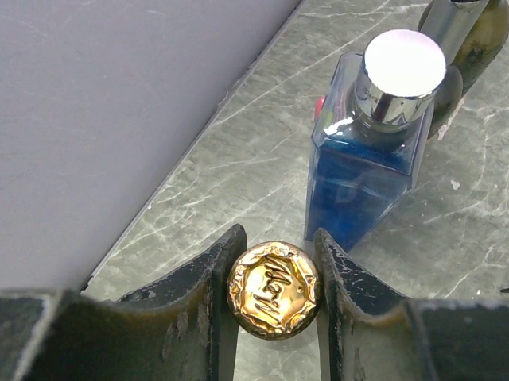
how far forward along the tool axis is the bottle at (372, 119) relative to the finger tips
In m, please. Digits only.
0.042
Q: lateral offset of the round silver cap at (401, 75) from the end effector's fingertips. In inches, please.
right 1.9
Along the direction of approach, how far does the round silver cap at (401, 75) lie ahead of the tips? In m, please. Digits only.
0.040
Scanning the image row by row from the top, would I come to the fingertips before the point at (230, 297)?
yes
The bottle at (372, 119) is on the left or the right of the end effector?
right
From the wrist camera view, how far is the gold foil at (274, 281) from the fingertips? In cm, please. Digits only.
5.0
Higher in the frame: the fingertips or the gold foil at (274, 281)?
the fingertips
